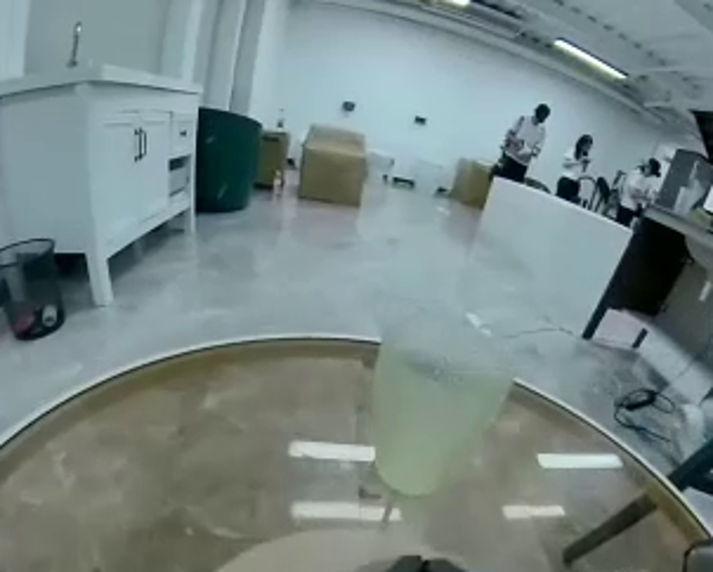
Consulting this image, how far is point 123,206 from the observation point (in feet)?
4.334

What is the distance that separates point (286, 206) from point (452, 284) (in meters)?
1.602

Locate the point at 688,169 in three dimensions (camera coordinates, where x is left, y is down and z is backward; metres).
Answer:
(-4.633, -2.065, -4.000)

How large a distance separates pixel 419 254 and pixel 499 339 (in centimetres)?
105.1

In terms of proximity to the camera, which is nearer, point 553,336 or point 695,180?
point 553,336

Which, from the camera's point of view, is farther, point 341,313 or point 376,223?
point 376,223

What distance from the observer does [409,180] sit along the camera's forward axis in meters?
5.571

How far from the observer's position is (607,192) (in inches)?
171.74

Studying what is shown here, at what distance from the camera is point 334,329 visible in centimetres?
129.8

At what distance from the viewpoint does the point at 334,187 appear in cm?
331.0

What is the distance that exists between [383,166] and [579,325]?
4.204m

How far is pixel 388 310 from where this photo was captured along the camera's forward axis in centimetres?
151.2

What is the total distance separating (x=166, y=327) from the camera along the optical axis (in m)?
1.159

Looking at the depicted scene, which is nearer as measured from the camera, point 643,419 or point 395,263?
point 643,419

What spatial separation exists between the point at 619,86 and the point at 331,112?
14.491ft

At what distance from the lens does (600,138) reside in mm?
5076

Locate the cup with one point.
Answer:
(437, 403)

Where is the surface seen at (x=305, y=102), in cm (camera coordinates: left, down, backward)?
(75.2, -260.3, -513.6)
